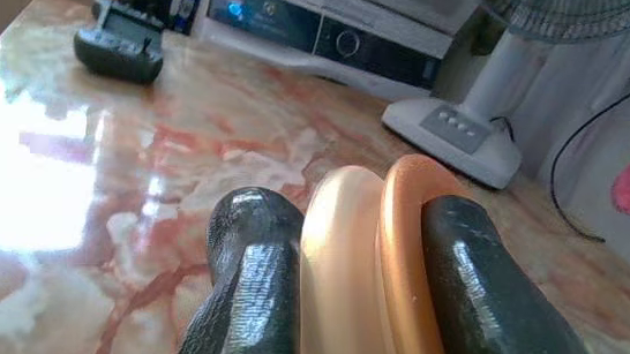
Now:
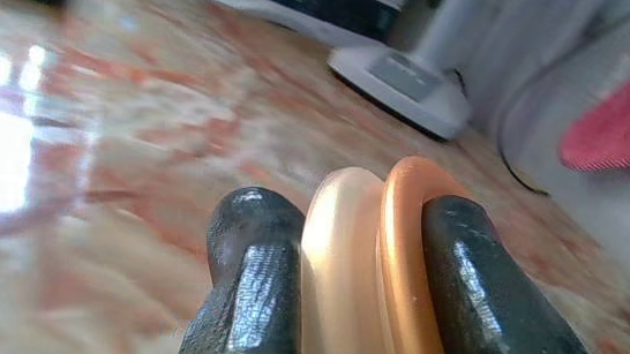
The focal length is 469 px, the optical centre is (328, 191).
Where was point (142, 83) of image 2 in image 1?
[223, 154]
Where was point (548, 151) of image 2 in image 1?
[602, 196]
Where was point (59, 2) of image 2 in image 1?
[150, 82]
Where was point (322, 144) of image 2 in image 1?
hidden
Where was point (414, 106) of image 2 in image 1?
[466, 157]
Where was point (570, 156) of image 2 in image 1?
[625, 202]
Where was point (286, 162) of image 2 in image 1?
hidden
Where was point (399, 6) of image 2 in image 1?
[442, 55]
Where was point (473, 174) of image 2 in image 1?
[527, 224]
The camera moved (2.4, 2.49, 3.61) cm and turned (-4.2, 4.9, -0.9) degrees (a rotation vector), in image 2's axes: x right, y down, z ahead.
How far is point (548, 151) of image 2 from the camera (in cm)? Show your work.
In image 1: (602, 196)
Lens distortion: small
Corrected for the turn = (602, 196) rotated by (4.2, -4.9, 0.9) degrees = (551, 166)
Parallax in y = 166 - 151 = 15 px
Pixels from centre = 166 - 191 = -25 px
Depth = (focal length · move down - pixels from centre · move ahead) / parallax = (469 · 2.49 - (-25) · 3.61) / 15 = (1167.81 - (-90.25)) / 15 = 1258.06 / 15 = 83.9 cm
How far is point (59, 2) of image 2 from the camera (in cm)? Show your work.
In image 1: (150, 82)
Lens distortion: small
Corrected for the turn = (150, 82) rotated by (4.2, -4.9, 0.9) degrees = (100, 37)
Parallax in x = 100 - 59 = 41 px
Pixels from centre = 100 - 328 = -228 px
Depth = (focal length · move right - pixels from centre · move ahead) / parallax = (469 · 2.4 - (-228) · 3.61) / 41 = (1125.6 - (-823.08)) / 41 = 1948.68 / 41 = 47.5 cm
